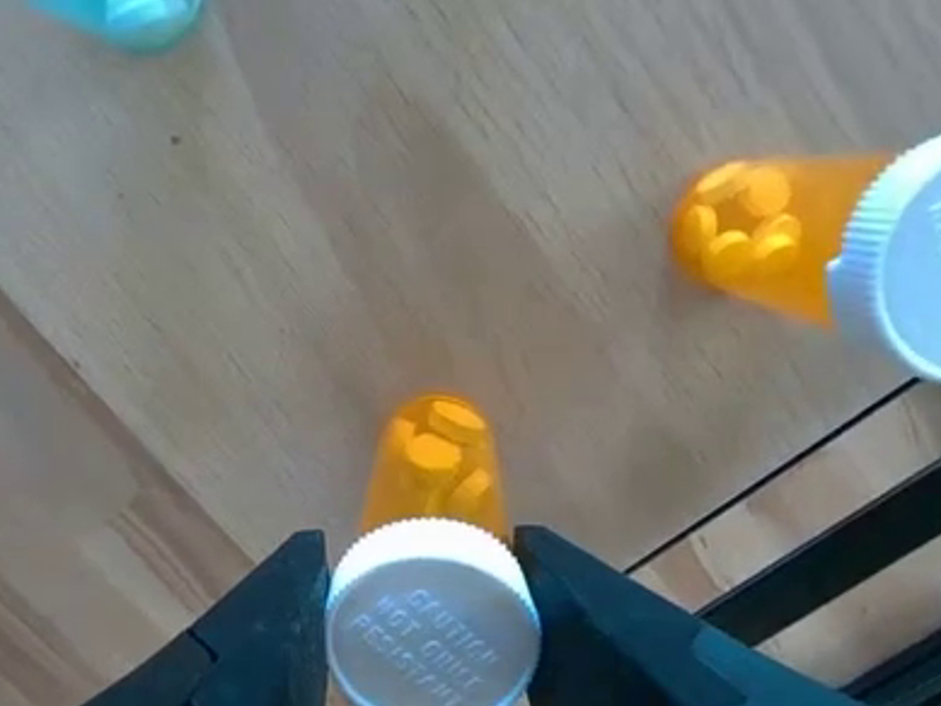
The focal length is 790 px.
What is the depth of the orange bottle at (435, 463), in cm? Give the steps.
Actual size ≈ 2.1 cm
Edge pixels: (375, 459), (496, 468)
Size in pixels = √((496 − 375)² + (468 − 459)²) = 121 px
Distance = focal length × actual size ÷ size in pixels = 790 × 2.1 ÷ 121 = 13.7 cm
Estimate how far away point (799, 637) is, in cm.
33.5
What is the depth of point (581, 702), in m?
0.080
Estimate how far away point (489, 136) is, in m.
0.135
